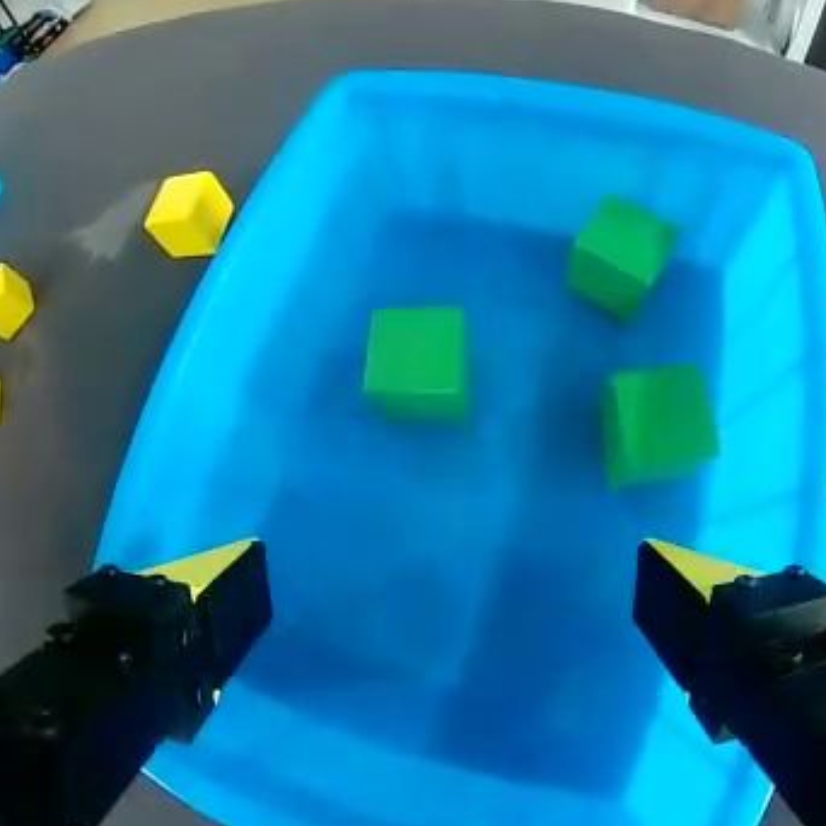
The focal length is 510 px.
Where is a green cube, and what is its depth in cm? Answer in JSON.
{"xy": [414, 373], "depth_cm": 15.1}
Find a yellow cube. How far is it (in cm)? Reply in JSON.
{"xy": [189, 216], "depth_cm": 20.2}
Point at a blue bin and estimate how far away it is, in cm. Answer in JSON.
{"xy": [450, 725], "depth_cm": 13.8}
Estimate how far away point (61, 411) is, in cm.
20.2
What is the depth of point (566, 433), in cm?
17.2
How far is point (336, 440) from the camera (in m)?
0.177
